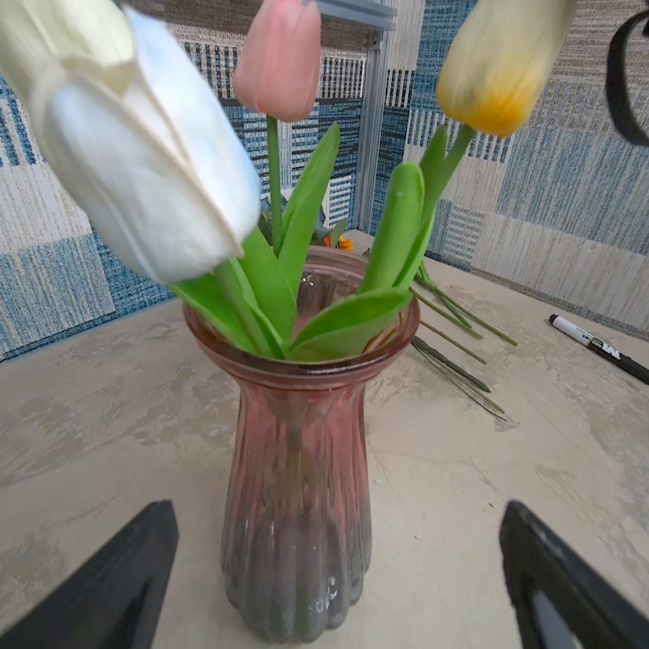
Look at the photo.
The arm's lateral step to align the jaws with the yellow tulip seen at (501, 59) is 0.049 m to the right.
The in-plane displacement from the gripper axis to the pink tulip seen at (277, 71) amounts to 0.024 m to the left and 0.104 m up.
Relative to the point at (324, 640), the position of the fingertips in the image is higher.
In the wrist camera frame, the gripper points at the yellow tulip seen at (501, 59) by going up.
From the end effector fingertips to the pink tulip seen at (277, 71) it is 0.152 m.
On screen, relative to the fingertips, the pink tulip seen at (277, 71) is higher.
